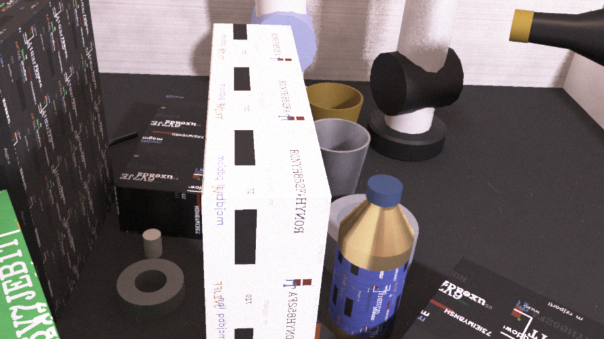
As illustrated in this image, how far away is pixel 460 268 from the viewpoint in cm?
57.2

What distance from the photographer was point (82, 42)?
0.57 m

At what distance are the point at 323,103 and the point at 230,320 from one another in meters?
0.60

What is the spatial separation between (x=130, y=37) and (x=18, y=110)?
0.57 metres

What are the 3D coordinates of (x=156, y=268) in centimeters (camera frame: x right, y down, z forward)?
(-15.1, 10.3, 60.0)

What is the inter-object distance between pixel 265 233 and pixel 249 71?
123 mm

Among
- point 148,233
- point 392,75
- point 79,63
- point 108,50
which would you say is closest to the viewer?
point 79,63

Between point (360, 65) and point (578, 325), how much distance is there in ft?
2.07

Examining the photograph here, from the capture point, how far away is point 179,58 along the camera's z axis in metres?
1.01

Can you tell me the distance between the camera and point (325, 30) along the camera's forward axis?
1.00 metres

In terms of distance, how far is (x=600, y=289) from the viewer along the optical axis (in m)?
0.65

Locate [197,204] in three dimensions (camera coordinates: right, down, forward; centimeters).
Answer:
(-11.5, 3.8, 64.0)

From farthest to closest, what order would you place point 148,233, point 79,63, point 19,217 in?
point 148,233, point 79,63, point 19,217

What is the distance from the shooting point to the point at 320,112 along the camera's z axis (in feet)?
2.54

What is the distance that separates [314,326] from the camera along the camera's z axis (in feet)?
0.94

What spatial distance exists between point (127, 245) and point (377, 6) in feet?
1.93

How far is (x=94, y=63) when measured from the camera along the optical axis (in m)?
0.61

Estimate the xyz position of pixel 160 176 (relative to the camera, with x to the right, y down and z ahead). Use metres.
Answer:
(-0.160, 0.008, 0.653)

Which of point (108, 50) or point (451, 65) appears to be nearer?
point (451, 65)

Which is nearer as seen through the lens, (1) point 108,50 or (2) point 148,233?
(2) point 148,233

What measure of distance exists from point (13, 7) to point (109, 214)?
291mm

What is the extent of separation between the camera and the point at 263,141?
27.4 cm
